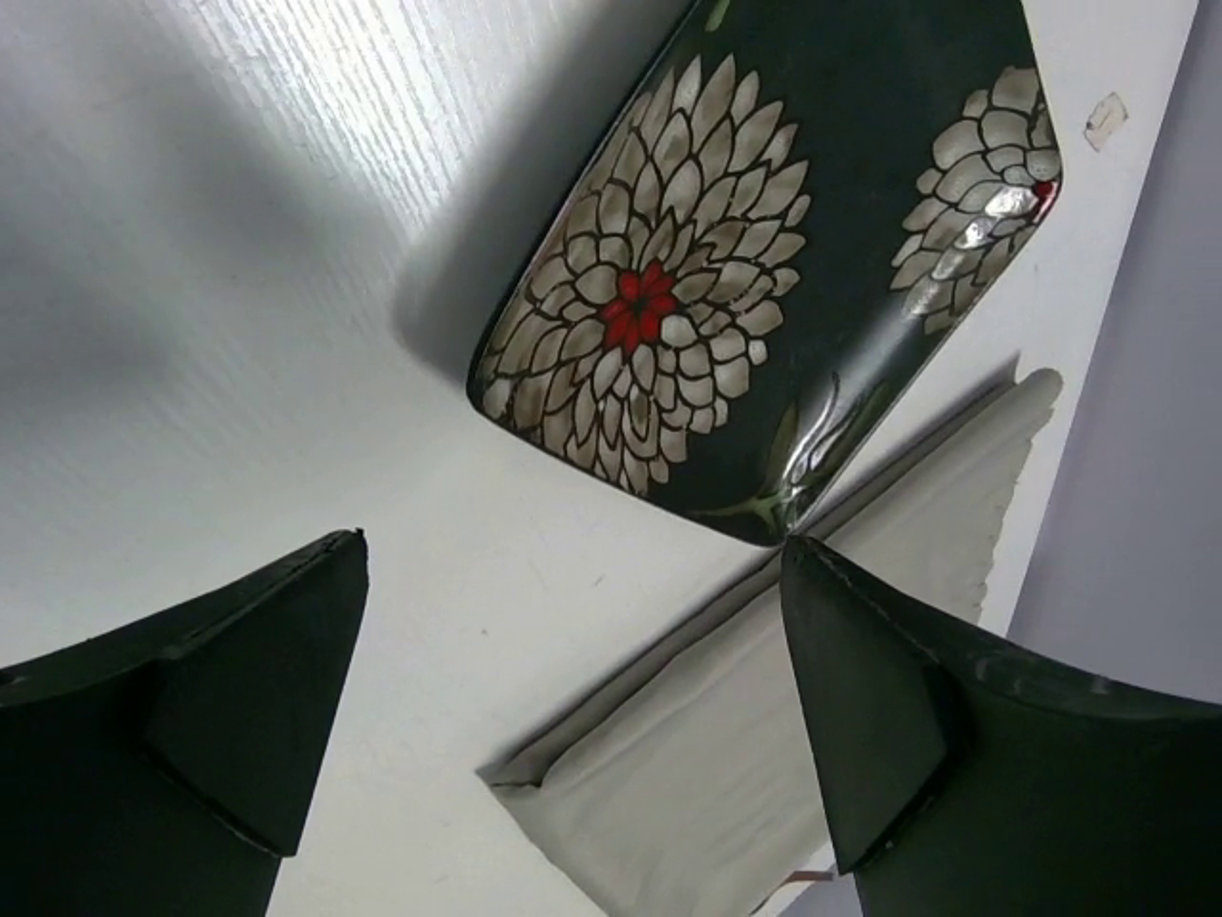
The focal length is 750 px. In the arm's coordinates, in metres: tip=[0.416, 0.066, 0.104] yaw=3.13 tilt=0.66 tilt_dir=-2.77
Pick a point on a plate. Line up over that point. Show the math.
Plate: at (764, 251)
Spot straight below the gripper: (393, 370)
Error right in the picture ≈ 0.124 m
Error up in the picture ≈ 0.010 m
Picture right, in the arm's axes = (cos(yaw), sin(yaw)) = (cos(3.13), sin(3.13)) = (-1.000, 0.012)
Picture up, in the arm's axes = (-sin(yaw), cos(yaw)) = (-0.012, -1.000)
Move = error right × picture right + error up × picture up = 0.124 × (-1.000, 0.012) + 0.010 × (-0.012, -1.000) = (-0.124, -0.009) m
Goal = tip + move = (0.416, 0.066) + (-0.124, -0.009) = (0.292, 0.057) m
Distance to move = √((-0.124)² + (-0.009)²) = 0.124 m
Lined up to begin with (within 0.02 m)? 0.124 ≥ 0.02, so no
